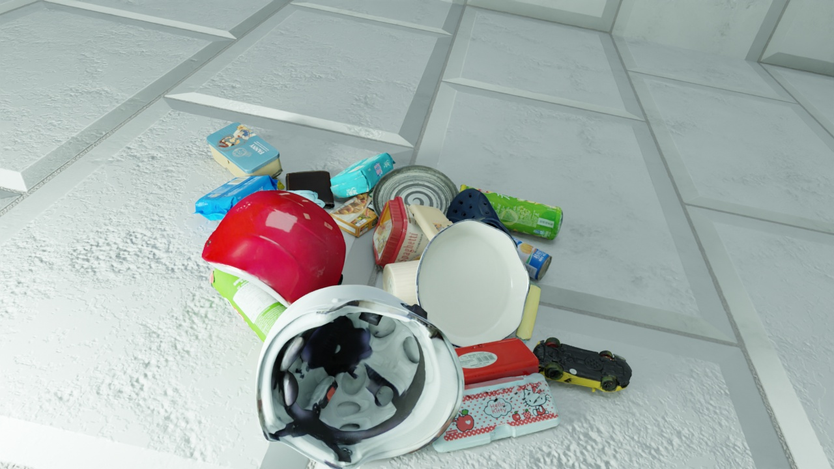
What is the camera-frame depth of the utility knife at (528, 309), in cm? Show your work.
Edge pixels: (537, 286), (522, 340)
Actual size across the line of sight ≈ 9.6 cm
Size in the image = √((537 − 522)² + (340 − 286)²) = 56 px
Focal length ≈ 600 px
Distance = focal length × actual size ÷ size in the image = 600 × 9.6 ÷ 56 = 102.9 cm
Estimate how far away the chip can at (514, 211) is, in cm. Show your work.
Edge pixels: (477, 189), (561, 209)
Actual size across the line of sight ≈ 17.9 cm
Size in the image = √((561 − 477)² + (209 − 189)²) = 86 px
Distance = focal length × actual size ÷ size in the image = 600 × 17.9 ÷ 86 = 124.9 cm
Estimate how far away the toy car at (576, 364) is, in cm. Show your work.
Edge pixels: (532, 352), (631, 376)
Actual size across the line of sight ≈ 15.8 cm
Size in the image = √((631 − 532)² + (376 − 352)²) = 102 px
Distance = focal length × actual size ÷ size in the image = 600 × 15.8 ÷ 102 = 92.9 cm
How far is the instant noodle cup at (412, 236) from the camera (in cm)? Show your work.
Edge pixels: (376, 224), (451, 224)
Actual size across the line of sight ≈ 13.7 cm
Size in the image = 451 − 376 = 75 px
Distance = focal length × actual size ÷ size in the image = 600 × 13.7 ÷ 75 = 109.6 cm
